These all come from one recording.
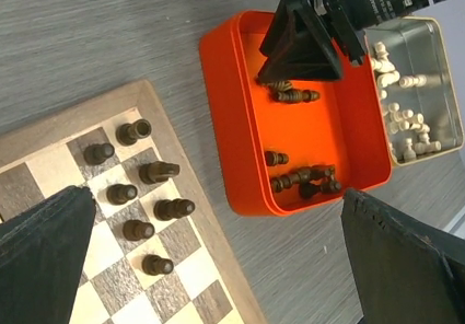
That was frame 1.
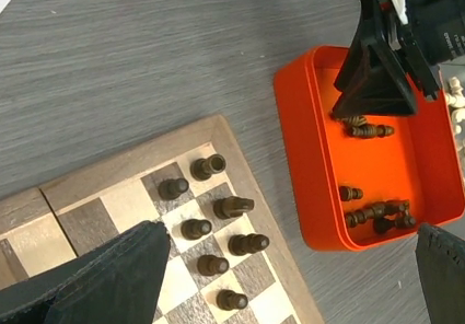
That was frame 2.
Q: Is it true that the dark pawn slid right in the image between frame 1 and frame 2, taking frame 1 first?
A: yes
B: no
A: A
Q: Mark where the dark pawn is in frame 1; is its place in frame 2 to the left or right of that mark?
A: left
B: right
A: B
